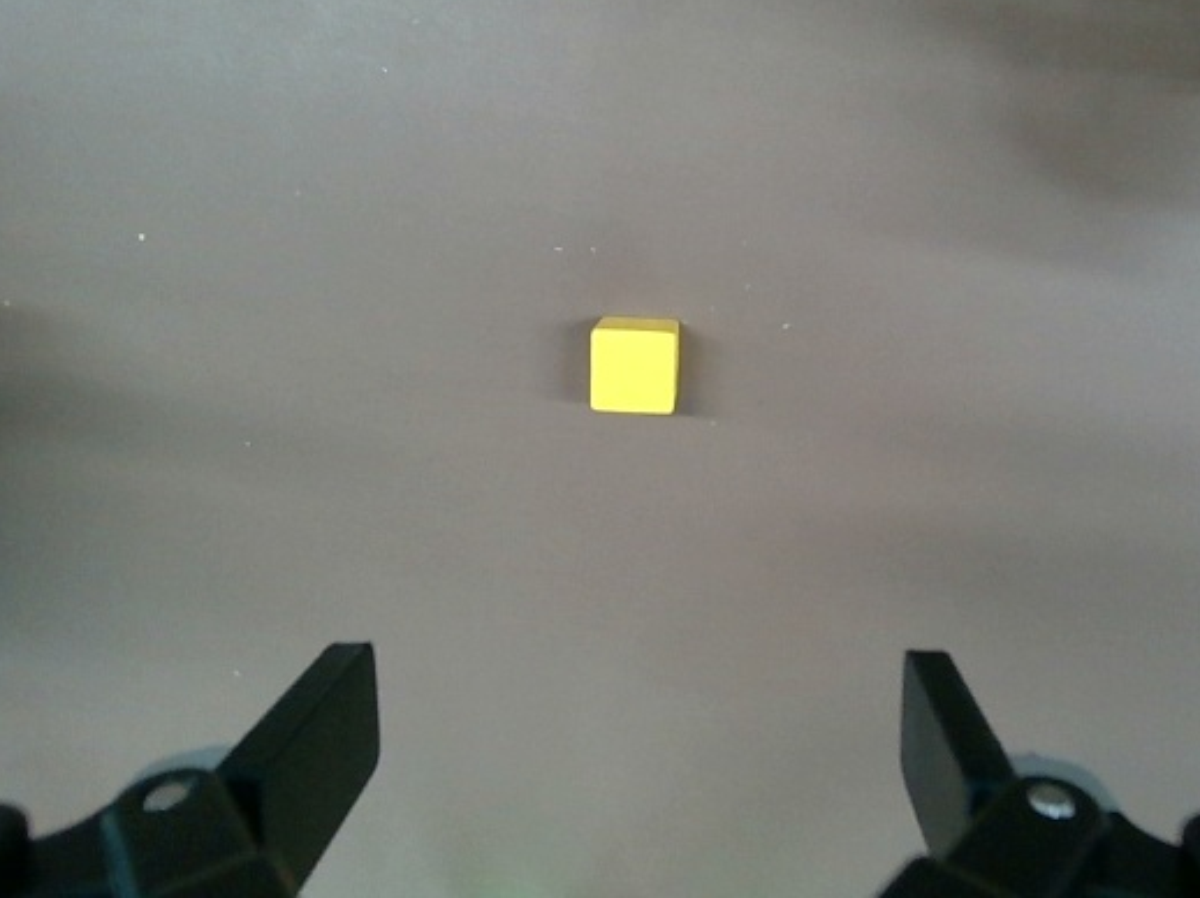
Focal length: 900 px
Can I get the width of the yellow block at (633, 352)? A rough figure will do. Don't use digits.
two inches
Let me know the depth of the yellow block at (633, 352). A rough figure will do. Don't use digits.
twenty inches
